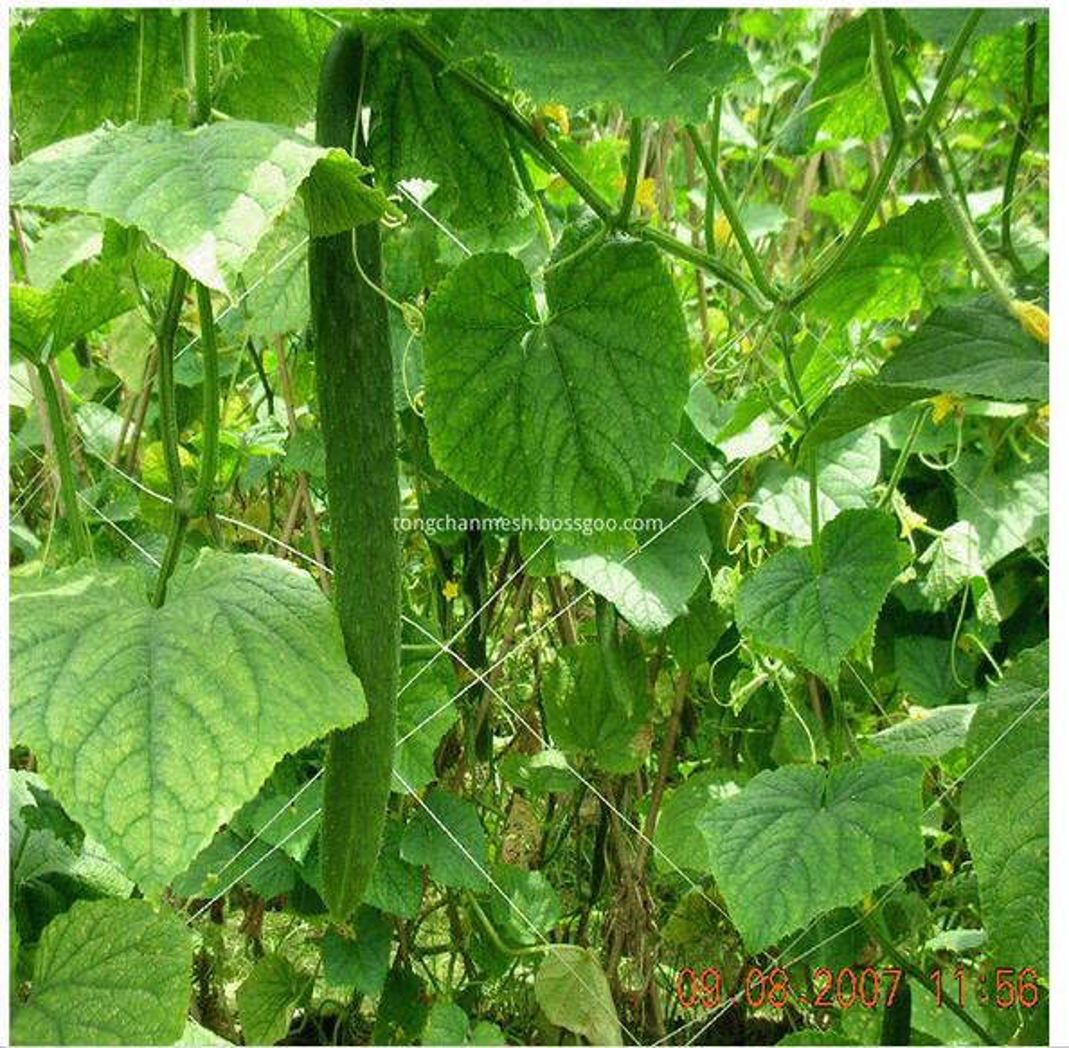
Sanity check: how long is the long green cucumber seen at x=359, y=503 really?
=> Lengthwise, the long green cucumber seen at x=359, y=503 comes in at around 401 millimetres.
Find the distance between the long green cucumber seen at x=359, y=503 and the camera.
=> From where the picture was taken, the long green cucumber seen at x=359, y=503 is about 955 millimetres away.
